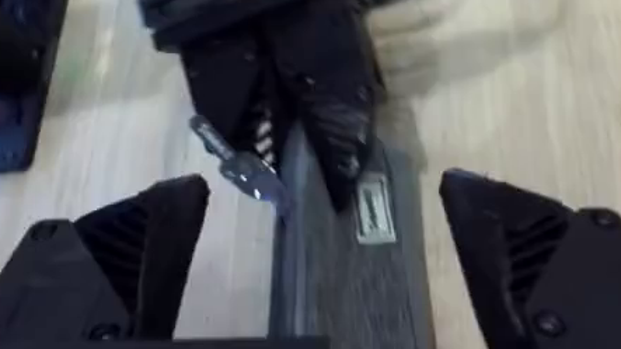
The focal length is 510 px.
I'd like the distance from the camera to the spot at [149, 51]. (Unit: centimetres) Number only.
41.6
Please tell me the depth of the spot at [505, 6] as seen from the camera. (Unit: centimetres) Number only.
31.9
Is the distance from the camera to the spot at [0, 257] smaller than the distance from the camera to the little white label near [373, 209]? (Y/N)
N
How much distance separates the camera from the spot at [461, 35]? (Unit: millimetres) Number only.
324
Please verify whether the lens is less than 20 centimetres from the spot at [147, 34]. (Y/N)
N
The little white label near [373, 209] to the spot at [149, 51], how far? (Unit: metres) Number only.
0.252
